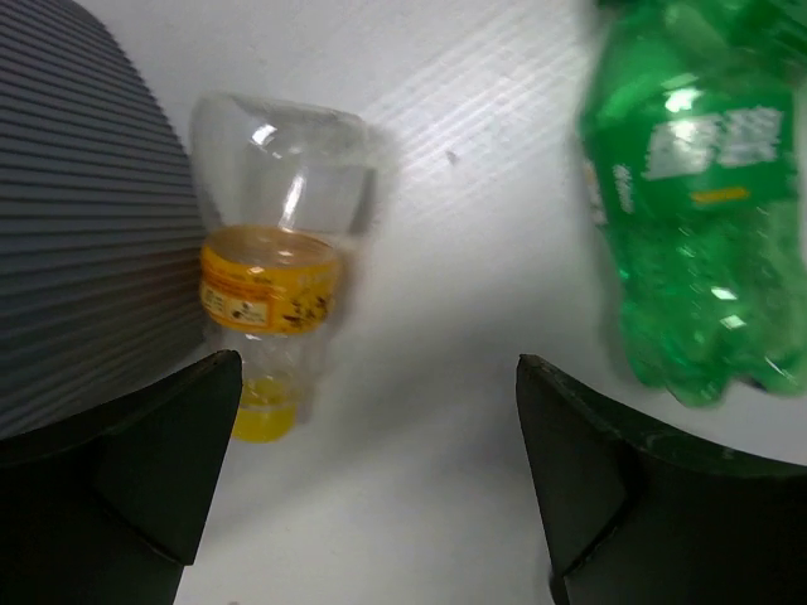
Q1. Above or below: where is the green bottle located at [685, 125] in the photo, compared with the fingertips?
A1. above

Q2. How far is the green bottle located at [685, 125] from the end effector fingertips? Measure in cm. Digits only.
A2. 11.5

